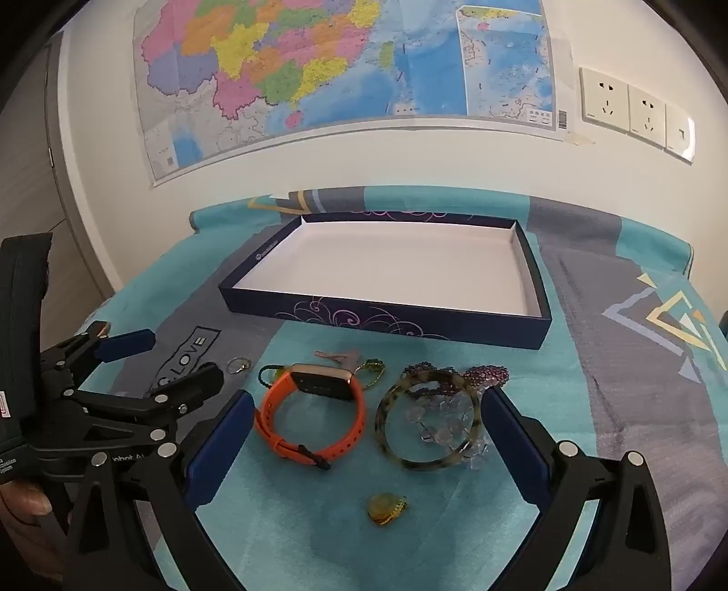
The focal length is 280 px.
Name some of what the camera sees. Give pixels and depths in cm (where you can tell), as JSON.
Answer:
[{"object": "mottled bangle", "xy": [428, 418]}, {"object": "orange watch", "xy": [314, 409], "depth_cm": 17.4}, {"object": "small gold charm", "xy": [386, 508], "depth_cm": 11.2}]

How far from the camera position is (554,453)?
6.2 cm

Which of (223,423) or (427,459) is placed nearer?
(223,423)

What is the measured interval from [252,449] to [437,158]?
416 millimetres

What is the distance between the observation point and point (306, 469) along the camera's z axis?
14.2 centimetres

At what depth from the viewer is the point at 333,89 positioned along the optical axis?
1.070 feet

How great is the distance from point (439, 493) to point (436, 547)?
0.031m

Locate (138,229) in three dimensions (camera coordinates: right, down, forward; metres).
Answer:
(-0.783, -0.291, 0.690)

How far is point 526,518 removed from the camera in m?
0.098

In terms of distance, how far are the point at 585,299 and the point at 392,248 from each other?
0.224m

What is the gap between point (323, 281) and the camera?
0.288 m

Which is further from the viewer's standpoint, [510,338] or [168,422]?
[510,338]

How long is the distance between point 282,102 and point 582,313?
51.7 cm

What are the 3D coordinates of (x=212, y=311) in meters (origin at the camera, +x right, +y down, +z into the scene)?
(-0.171, -0.003, 0.277)

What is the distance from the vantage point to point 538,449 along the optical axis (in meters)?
0.066

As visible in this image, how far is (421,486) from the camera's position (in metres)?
0.127

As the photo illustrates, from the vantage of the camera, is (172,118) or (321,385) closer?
(321,385)

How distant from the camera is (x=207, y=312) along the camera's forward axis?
277 millimetres
